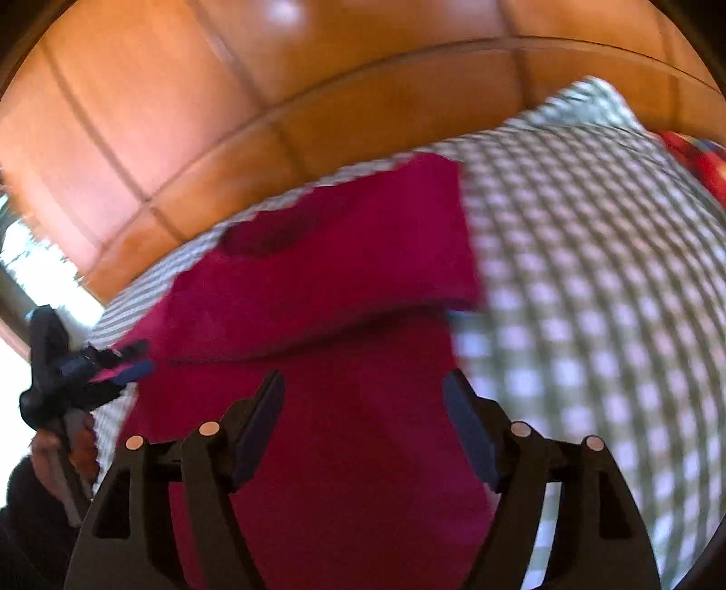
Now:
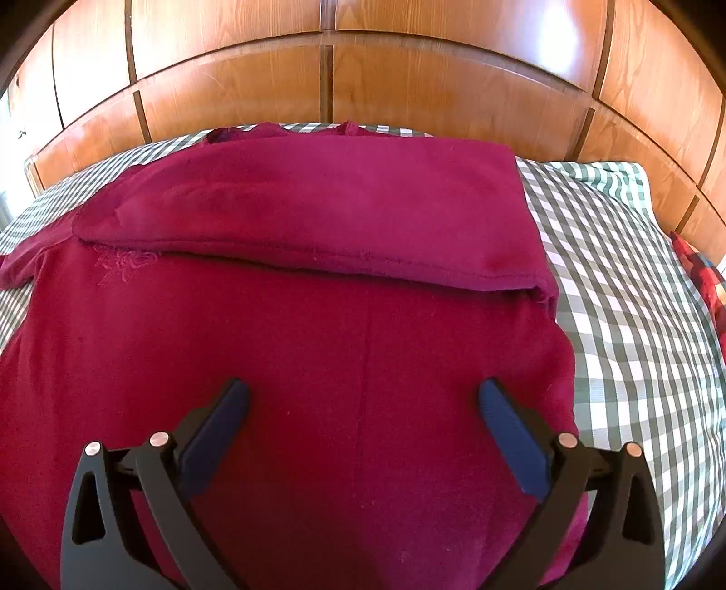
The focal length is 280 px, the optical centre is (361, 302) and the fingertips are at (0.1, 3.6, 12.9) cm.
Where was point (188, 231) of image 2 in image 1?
[226, 335]
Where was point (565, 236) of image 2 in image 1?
[516, 205]
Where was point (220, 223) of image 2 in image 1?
[246, 317]
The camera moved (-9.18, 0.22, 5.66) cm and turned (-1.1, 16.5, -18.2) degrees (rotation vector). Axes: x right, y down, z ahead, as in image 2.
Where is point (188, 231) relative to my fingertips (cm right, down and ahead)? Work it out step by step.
Match in image 1: (226, 335)
Lens distortion: noticeable, but triangulation still works here
With the camera's turn undone = (226, 335) rotated by (1.1, -16.5, 18.2) degrees = (104, 268)
Parallax in x = 104 - 188 = -84 px
Pixels from centre = 104 - 361 = -257 px
Depth = (focal length * move right - pixels from centre * move ahead) / parallax = (280 * (-9.18) - (-257) * 5.66) / (-84) = (-2570.4 - (-1454.62)) / (-84) = -1115.78 / (-84) = 13.3 cm
Right of the camera ~ -9.8 cm
Down from the camera ~ -4.0 cm
From the fingertips = (right, down, depth) - fingertips = (-9.8, -4.0, 13.3) - (0.1, 3.6, 12.9) = (-9.9, -7.6, 0.4) cm
Between the fingers? no
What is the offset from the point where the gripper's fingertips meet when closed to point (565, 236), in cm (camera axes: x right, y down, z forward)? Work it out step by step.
Match in image 1: (516, 205)
Lens distortion: too large to triangulate
Depth by eye ~ 20.1 cm
Right of the camera ~ 18.7 cm
Down from the camera ~ -6.0 cm
From the fingertips = (right, down, depth) - fingertips = (18.7, -6.0, 20.1) - (0.1, 3.6, 12.9) = (18.6, -9.6, 7.2) cm
Between the fingers? no
